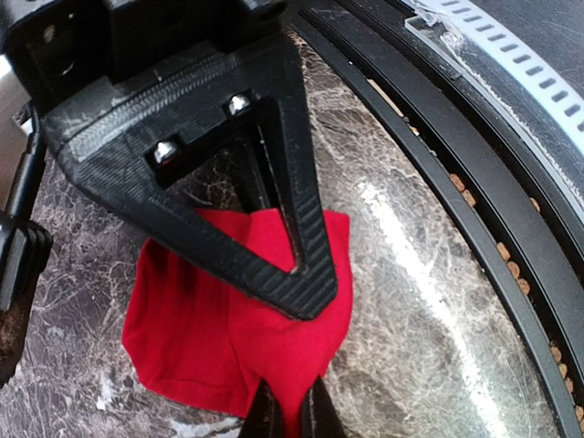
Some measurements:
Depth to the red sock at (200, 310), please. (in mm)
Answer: 114
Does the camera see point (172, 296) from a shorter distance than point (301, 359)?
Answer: no
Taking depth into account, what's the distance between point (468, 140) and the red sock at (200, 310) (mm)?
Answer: 137
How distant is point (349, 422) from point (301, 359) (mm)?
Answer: 41
